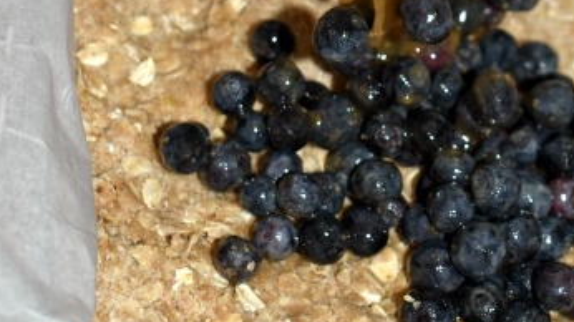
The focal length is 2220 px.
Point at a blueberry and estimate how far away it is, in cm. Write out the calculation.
Pixel: (342, 40)
Opposite edges: (330, 9), (354, 72)
Span in pixels = √((354 − 330)² + (72 − 9)²) = 67 px
Physical span ≈ 1.7 cm
Depth = focal length × physical span ÷ span in pixels = 2220 × 1.7 ÷ 67 = 56.3 cm
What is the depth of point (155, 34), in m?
0.60
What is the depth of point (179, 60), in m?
0.59
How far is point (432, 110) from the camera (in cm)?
58.4
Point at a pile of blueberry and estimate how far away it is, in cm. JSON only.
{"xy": [462, 158], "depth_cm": 57.0}
